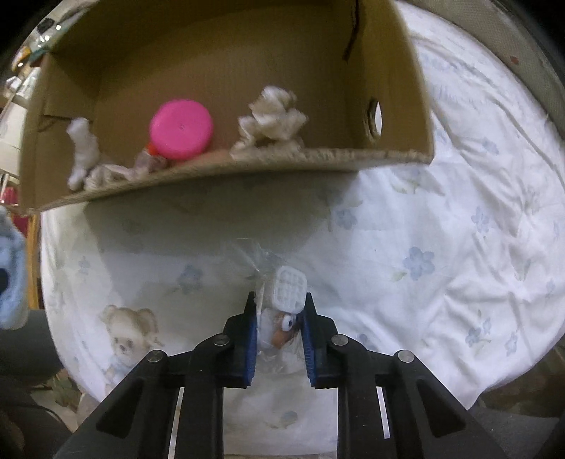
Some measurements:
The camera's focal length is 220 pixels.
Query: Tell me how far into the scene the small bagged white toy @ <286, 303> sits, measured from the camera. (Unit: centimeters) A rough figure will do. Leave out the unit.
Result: 10
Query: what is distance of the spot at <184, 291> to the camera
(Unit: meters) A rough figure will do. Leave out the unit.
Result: 0.14
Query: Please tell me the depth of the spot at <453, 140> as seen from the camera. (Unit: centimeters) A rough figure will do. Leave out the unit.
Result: 13
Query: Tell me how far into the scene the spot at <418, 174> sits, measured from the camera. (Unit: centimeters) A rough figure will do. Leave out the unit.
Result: 13
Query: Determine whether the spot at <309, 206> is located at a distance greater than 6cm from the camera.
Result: Yes
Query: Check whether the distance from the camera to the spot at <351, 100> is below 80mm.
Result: No
